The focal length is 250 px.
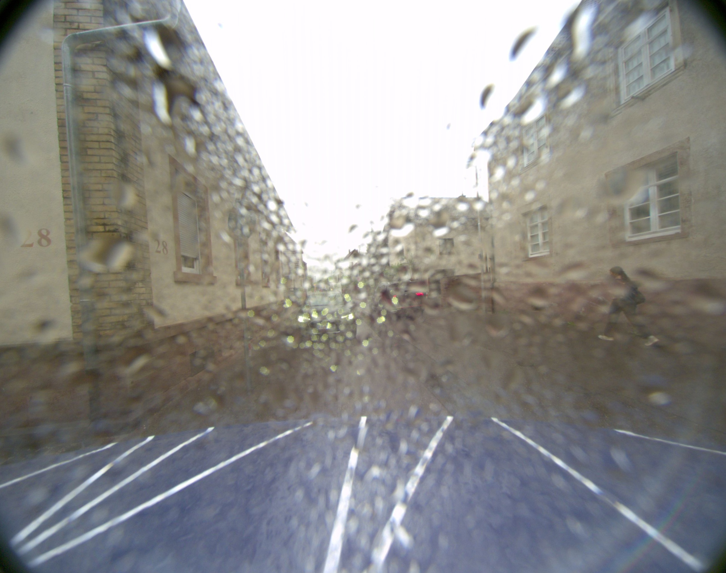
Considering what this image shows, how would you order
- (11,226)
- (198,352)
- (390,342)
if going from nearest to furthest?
(11,226), (198,352), (390,342)

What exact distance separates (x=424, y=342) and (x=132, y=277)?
632cm

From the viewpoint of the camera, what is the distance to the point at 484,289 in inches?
419

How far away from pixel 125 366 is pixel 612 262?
29.6 ft

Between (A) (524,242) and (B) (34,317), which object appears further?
(A) (524,242)

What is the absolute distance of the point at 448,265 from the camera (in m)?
21.0

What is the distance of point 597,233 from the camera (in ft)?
19.8

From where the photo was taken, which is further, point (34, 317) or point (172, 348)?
point (172, 348)

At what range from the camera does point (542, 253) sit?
314 inches

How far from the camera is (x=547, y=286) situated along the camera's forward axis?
24.8 ft

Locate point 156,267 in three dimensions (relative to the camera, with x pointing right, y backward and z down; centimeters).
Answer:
(-305, -374, -32)

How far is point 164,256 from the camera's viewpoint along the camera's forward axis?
394cm

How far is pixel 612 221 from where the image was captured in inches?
226

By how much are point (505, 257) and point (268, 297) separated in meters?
9.39

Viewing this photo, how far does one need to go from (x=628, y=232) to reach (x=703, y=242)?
1309mm

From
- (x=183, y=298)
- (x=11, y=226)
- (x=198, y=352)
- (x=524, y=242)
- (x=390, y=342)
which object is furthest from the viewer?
(x=524, y=242)

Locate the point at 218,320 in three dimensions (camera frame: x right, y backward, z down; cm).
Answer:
(-324, -565, 69)

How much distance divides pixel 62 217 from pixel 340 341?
20.0ft

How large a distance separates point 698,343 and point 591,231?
9.69 ft

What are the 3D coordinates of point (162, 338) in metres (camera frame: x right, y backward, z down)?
(-2.92, -3.70, 0.71)

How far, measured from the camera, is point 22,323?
2.77m

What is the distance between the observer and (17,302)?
2756 mm
